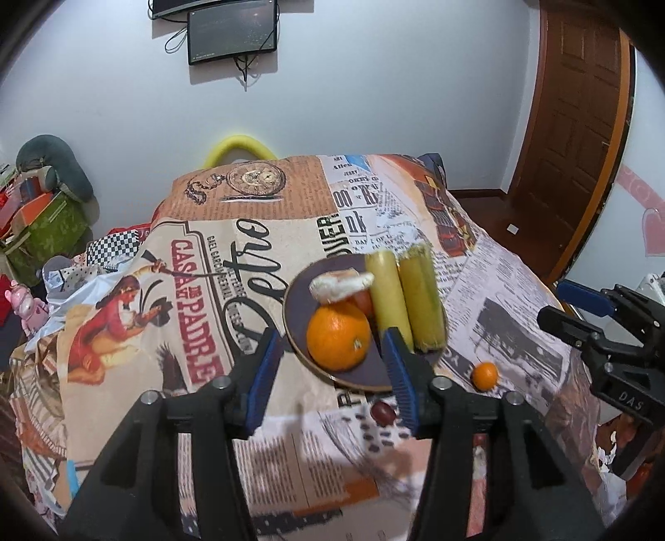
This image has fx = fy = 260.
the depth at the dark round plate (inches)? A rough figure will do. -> 9 inches.
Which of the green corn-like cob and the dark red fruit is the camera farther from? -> The green corn-like cob.
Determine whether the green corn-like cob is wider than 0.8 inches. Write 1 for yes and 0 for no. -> 1
